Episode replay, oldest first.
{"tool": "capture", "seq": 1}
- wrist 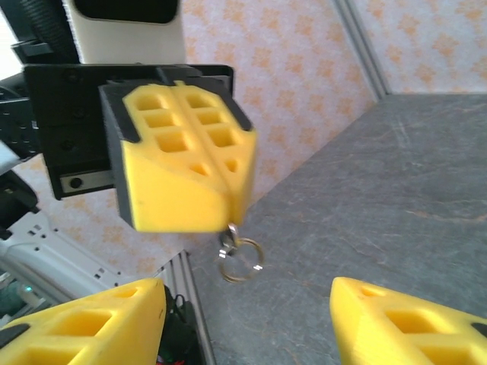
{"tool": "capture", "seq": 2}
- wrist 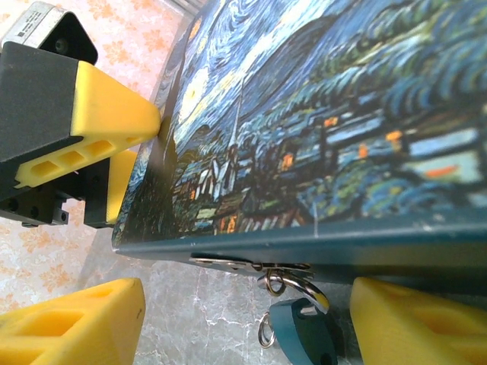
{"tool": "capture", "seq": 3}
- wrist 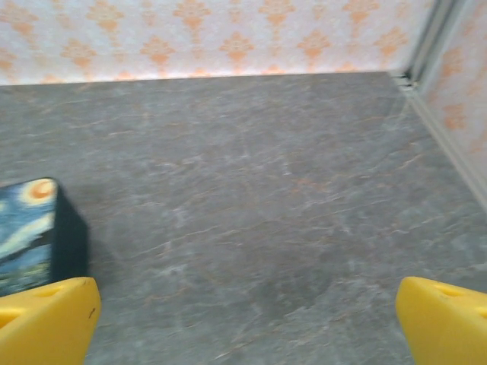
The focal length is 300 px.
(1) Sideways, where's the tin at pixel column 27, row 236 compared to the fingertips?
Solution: 7.0 in left
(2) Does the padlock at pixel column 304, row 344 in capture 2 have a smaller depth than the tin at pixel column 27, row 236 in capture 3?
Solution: yes
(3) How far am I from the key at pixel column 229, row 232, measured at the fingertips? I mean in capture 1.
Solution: 0.8 in
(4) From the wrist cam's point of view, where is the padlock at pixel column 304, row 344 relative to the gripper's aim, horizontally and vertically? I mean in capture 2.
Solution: 0.7 in right and 0.8 in down
